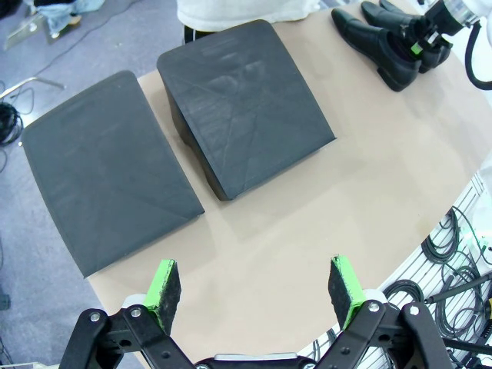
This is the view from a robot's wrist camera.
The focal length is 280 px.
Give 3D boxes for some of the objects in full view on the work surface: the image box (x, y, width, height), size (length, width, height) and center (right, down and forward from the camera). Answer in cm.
1. black box: [22, 71, 182, 206]; [24.6, 21.1, 11.7]; [-21.3, -1.3, 39.2] cm
2. black box: [158, 21, 177, 179]; [24.1, 21.9, 11.8]; [-0.4, -12.6, 44.7] cm

